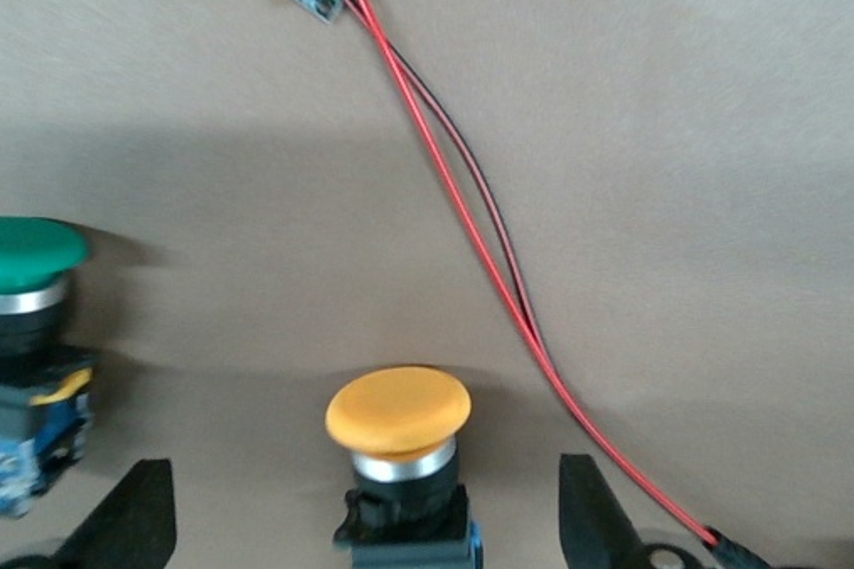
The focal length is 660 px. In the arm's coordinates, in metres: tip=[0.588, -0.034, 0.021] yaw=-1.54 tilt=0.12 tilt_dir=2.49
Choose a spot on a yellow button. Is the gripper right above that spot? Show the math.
Yellow button: pixel (401, 489)
Going straight down, the gripper lands at: (373, 459)
Gap right in the image: about 0.007 m
Gap up in the image: about -0.009 m
Image right, in the arm's axes = (cos(yaw), sin(yaw)) = (cos(-1.54), sin(-1.54)) = (0.031, -1.000)
Image up, in the arm's axes = (-sin(yaw), cos(yaw)) = (1.000, 0.031)
Move = gap right * image right + gap up * image up = 0.007 * (0.031, -1.000) + (-0.009) * (1.000, 0.031) = (-0.009, -0.007) m
New position = tip + move = (0.588, -0.034) + (-0.009, -0.007) = (0.579, -0.041) m
Length of the move = sqrt((-0.009)^2 + (-0.007)^2) = 0.011 m
Lined up (within 0.02 m)? 0.011 < 0.02, so yes
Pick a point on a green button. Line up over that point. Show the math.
Green button: pixel (0, 359)
Going straight down, the gripper lands at: (373, 459)
Gap right in the image: about -0.104 m
Gap up in the image: about 0.024 m
Image right, in the arm's axes = (cos(yaw), sin(yaw)) = (cos(-1.54), sin(-1.54)) = (0.031, -1.000)
Image up, in the arm's axes = (-sin(yaw), cos(yaw)) = (1.000, 0.031)
Move = gap right * image right + gap up * image up = -0.104 * (0.031, -1.000) + 0.024 * (1.000, 0.031) = (0.021, 0.105) m
New position = tip + move = (0.588, -0.034) + (0.021, 0.105) = (0.609, 0.071) m
Length of the move = sqrt(0.021^2 + 0.105^2) = 0.107 m
Lined up before the move (within 0.02 m)? 0.107 >= 0.02, so no
